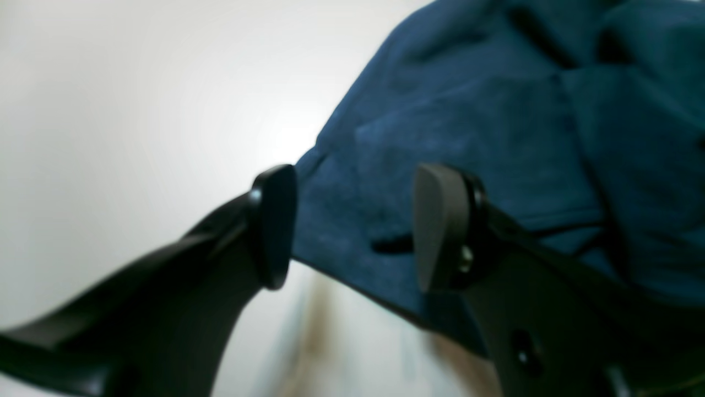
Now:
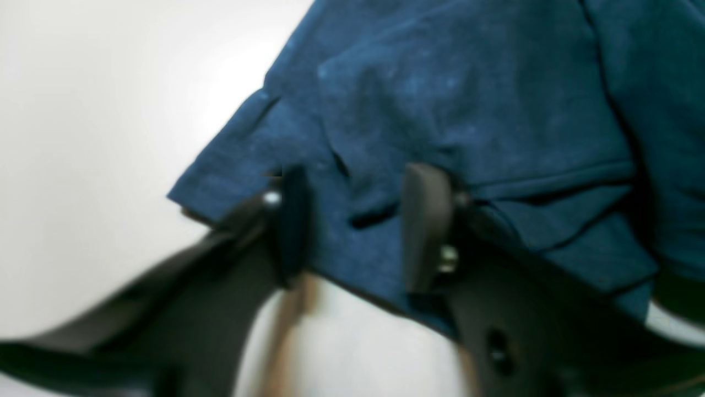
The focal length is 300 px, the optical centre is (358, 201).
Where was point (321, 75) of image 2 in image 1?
[358, 134]
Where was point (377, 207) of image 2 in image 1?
[402, 235]
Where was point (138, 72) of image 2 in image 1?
[216, 132]
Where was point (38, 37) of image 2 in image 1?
[139, 105]
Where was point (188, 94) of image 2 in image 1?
[255, 149]
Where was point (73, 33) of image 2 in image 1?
[166, 103]
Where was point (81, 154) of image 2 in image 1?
[173, 195]
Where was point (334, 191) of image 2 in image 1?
[369, 223]
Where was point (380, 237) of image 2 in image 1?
[405, 259]
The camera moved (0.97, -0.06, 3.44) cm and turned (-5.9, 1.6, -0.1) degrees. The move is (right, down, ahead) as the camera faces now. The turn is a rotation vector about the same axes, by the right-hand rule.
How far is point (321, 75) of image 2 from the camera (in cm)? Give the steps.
Match in image 1: (358, 134)
Lens distortion: small
Without the rotation = (358, 134) rotated by (5.9, -1.6, 0.1) degrees = (350, 101)
Shift in x = 350 - 321 = 29 px
Pixels from centre = 350 - 358 = -8 px
Depth = (focal length * move right - pixels from centre * move ahead) / shift = (300 * 0.97 - (-8) * 3.44) / 29 = (291 - (-27.52)) / 29 = 318.52 / 29 = 11.0 cm
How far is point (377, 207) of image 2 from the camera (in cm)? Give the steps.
Match in image 1: (402, 235)
Lens distortion: small
Without the rotation = (402, 235) rotated by (5.9, -1.6, 0.1) degrees = (393, 204)
Shift in x = 393 - 377 = 16 px
Pixels from centre = 393 - 358 = 35 px
Depth = (focal length * move right - pixels from centre * move ahead) / shift = (300 * 0.97 - 35 * 3.44) / 16 = (291 - 120.4) / 16 = 170.6 / 16 = 10.7 cm
